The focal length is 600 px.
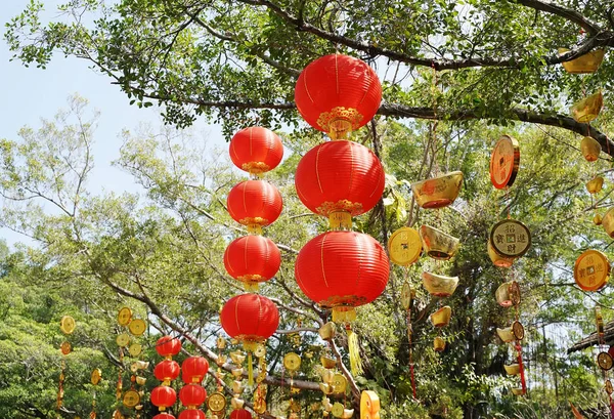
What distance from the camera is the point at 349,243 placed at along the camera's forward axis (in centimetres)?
376

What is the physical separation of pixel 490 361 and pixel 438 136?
221 inches

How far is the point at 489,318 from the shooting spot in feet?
35.7

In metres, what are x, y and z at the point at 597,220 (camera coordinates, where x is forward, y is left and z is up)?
(4.93, -2.40, -0.09)

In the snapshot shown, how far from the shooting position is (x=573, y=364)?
1318 centimetres

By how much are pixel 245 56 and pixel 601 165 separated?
6527mm

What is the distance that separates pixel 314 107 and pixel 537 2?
171 centimetres

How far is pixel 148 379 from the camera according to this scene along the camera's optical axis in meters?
15.4

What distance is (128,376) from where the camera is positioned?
15.3 m

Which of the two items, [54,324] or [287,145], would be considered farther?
[54,324]

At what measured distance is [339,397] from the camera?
10281 millimetres

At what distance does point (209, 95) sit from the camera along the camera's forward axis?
6000 millimetres

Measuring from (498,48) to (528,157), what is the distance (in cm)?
640

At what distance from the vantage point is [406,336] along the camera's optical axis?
31.4 ft

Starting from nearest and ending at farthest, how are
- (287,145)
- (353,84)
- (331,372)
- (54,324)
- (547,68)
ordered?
(353,84) → (547,68) → (331,372) → (287,145) → (54,324)

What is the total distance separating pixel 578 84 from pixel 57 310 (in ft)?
51.8

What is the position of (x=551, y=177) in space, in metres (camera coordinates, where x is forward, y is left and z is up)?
(10.84, -4.43, 0.58)

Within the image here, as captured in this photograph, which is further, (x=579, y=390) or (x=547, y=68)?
(x=579, y=390)

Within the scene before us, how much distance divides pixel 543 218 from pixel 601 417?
5.30 m

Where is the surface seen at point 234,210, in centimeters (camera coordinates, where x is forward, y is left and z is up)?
(584, 71, -1)

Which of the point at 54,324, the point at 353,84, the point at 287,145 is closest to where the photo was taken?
the point at 353,84

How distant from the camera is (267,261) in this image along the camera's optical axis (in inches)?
227

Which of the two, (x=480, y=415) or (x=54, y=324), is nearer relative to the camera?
(x=480, y=415)
